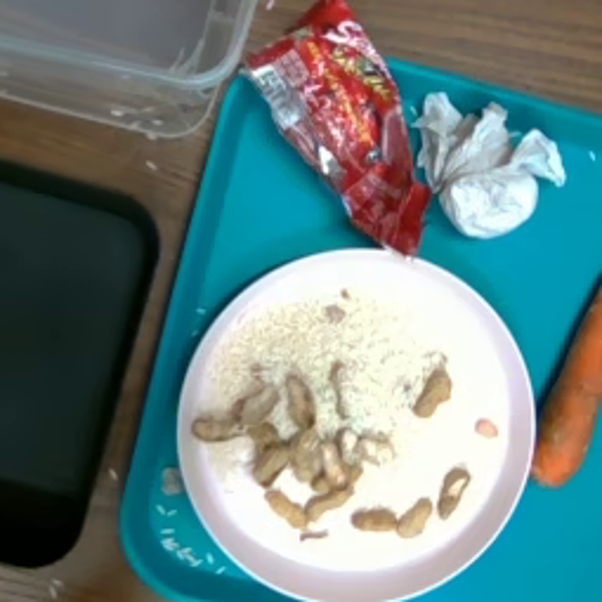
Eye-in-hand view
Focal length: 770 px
Operator: In terms of actual size, which is smaller: the red wrapper or the plate seen at [258, 544]?
Robot: the red wrapper
Operator: which way should the carrot move sideways to be horizontally centered in the image? one word please.
Robot: left
Operator: Using the plate seen at [258, 544] as the anchor, say whether the carrot is right or left of it in the image.
Robot: right
Operator: To bring the carrot to the red wrapper, should the robot move it toward the left or the right side of the image?
Robot: left
Operator: On screen, is the plate seen at [258, 544] positioned down or up compared with the carrot?
Robot: down
